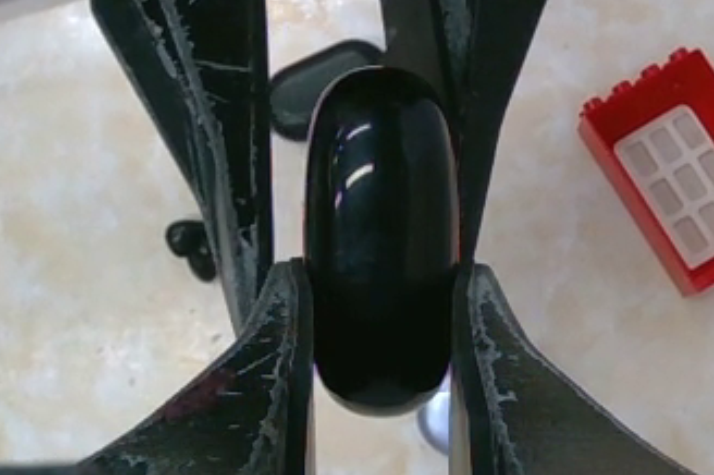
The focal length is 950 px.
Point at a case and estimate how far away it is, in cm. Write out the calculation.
Pixel: (375, 212)
Opposite edges: (380, 66), (380, 415)
Size in pixels = 415 - 66 = 349 px
Real size ~ 5.1 cm
Depth = focal length * real size / size in pixels = 950 * 5.1 / 349 = 13.9 cm
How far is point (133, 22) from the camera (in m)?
0.176
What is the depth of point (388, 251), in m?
0.131
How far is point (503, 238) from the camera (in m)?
0.461
